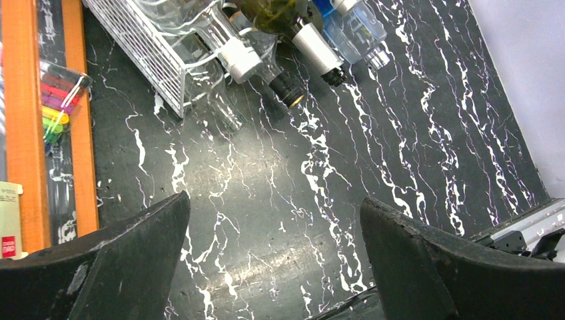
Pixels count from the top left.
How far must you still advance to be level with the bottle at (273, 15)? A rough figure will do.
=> 235 mm.
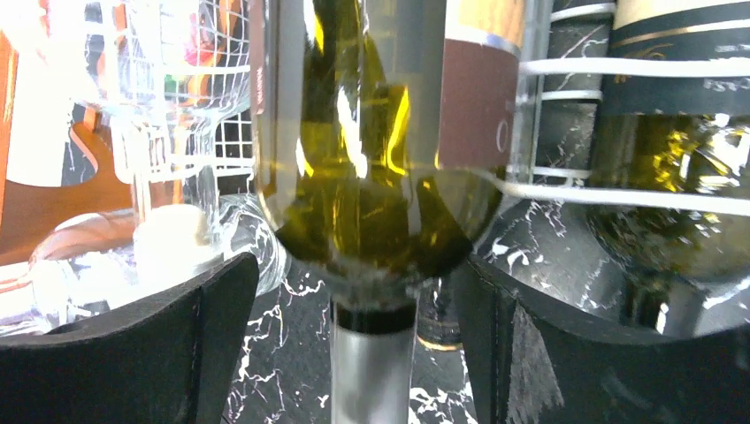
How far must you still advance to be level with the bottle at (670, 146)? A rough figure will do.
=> 19 mm.
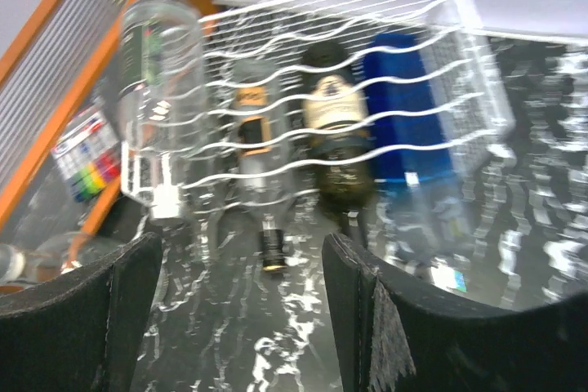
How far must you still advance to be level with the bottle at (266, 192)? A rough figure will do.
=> 194 mm.
